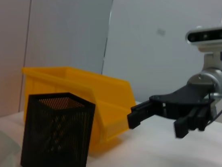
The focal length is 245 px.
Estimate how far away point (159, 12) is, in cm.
90.5
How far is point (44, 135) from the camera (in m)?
0.325
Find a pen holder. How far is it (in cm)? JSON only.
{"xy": [56, 128], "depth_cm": 31.9}
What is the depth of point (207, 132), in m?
0.652
